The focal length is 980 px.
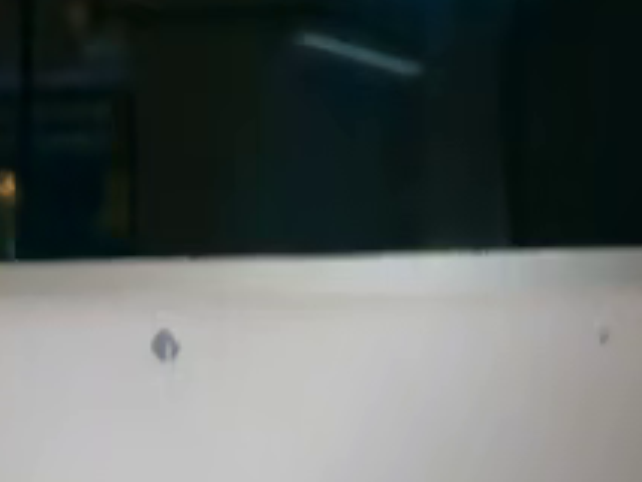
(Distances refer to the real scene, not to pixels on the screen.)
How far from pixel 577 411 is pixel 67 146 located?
14.78 inches

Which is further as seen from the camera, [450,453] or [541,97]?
[541,97]

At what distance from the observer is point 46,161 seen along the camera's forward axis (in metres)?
0.660

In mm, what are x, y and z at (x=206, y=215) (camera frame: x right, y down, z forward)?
(-80, -18, 676)

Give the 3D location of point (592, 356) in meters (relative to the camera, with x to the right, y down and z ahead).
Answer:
(0.166, 0.075, 0.668)

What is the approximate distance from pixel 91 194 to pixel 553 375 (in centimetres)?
32.3

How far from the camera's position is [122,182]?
66.8cm

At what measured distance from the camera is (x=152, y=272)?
63.7 centimetres

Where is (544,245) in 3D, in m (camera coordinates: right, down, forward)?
(0.145, 0.004, 0.710)

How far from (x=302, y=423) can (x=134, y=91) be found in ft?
0.830

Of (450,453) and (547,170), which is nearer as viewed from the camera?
(450,453)

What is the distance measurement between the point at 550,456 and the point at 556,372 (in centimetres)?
5.3

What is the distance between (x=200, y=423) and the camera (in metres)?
0.629

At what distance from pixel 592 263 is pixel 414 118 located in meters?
0.149

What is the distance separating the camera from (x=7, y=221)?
0.651 metres

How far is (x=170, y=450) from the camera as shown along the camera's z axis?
0.624m

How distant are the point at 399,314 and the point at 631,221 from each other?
0.182 m

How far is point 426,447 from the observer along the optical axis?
647 millimetres

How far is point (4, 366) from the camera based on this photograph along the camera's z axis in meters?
0.615

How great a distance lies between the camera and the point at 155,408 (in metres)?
0.626
